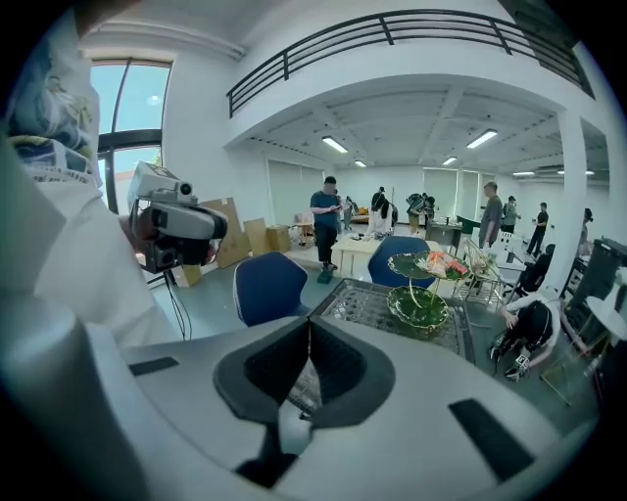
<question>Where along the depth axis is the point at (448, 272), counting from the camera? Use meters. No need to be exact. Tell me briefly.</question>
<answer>It's roughly 0.3 m from the lens.</answer>
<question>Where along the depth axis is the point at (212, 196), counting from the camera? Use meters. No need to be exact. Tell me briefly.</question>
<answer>It's roughly 2.6 m from the lens.</answer>
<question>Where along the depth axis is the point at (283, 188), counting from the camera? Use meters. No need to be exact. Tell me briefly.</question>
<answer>It's roughly 4.3 m from the lens.</answer>
